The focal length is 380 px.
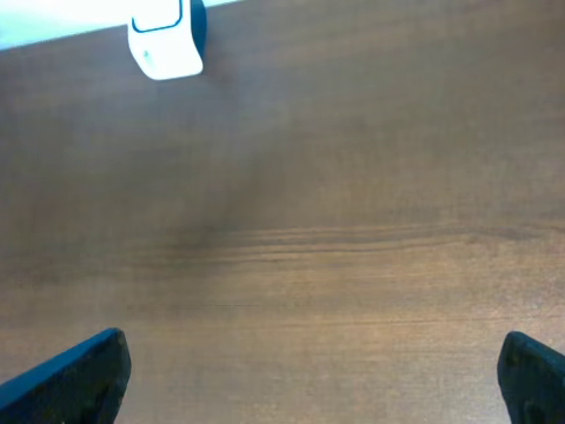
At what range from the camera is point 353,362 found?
1.141 feet

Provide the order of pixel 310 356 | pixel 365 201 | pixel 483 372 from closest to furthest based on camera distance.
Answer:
pixel 483 372
pixel 310 356
pixel 365 201

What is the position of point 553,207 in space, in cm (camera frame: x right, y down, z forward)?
(26.7, -0.4, 35.3)

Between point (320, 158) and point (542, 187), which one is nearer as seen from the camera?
point (542, 187)

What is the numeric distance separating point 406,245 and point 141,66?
0.429 meters

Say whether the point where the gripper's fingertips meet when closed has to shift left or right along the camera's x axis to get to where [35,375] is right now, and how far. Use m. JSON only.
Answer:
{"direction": "left", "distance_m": 0.052}

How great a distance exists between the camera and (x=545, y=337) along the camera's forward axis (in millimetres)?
313

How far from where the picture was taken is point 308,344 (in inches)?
14.37

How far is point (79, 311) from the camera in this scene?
44.7cm

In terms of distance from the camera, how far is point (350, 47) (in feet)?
1.645

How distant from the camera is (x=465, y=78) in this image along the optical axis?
0.437 m

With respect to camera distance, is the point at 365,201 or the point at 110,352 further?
the point at 365,201

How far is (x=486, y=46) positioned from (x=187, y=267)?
0.443 metres

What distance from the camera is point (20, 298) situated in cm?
47.5

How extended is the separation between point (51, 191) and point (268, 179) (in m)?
0.304

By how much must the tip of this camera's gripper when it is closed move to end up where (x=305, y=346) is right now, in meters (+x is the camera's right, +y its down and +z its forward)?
(0.016, 0.095, 0.271)

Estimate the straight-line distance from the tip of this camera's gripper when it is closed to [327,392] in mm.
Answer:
283

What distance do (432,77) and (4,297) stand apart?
1.904 feet

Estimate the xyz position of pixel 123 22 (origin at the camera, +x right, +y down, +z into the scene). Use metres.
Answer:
(-0.260, -0.311, 0.645)

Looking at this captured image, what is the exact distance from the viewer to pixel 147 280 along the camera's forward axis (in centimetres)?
43.9

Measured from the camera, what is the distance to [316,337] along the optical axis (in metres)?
0.366

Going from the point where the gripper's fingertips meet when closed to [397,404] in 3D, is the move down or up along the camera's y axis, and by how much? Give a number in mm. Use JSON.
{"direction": "down", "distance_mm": 133}

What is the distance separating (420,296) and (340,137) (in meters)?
0.203

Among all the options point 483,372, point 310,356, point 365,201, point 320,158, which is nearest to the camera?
point 483,372

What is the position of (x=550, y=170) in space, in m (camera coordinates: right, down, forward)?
(0.275, -0.043, 0.368)

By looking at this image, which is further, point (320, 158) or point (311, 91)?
point (311, 91)

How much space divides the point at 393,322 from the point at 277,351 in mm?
115
